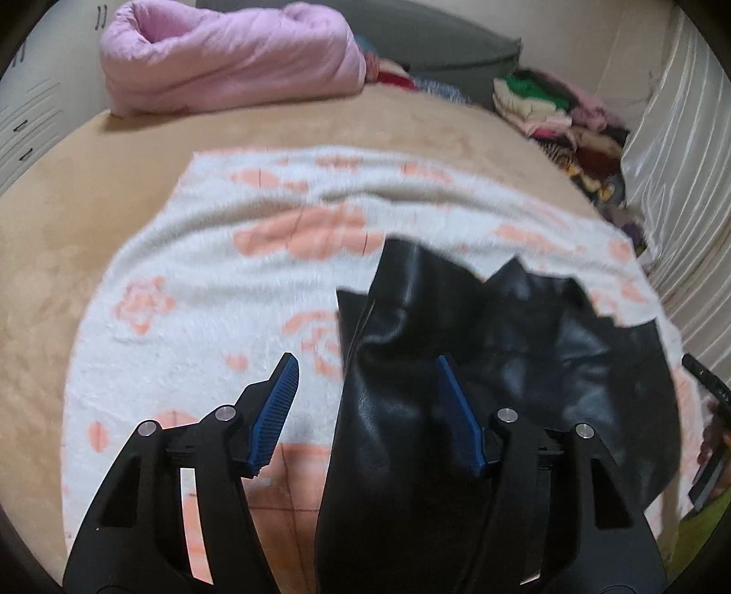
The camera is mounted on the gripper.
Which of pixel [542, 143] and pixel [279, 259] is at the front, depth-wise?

Pixel [279, 259]

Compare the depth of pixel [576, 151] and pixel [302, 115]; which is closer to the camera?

Pixel [302, 115]

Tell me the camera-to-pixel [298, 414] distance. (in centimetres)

Roughly 17.4 centimetres

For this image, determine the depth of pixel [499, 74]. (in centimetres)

Roughly 127.7 centimetres

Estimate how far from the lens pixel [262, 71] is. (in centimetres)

Roughly 50.8 centimetres

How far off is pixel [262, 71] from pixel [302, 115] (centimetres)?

Roughly 17.8 centimetres

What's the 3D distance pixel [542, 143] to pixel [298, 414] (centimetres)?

Roughly 168.0 centimetres

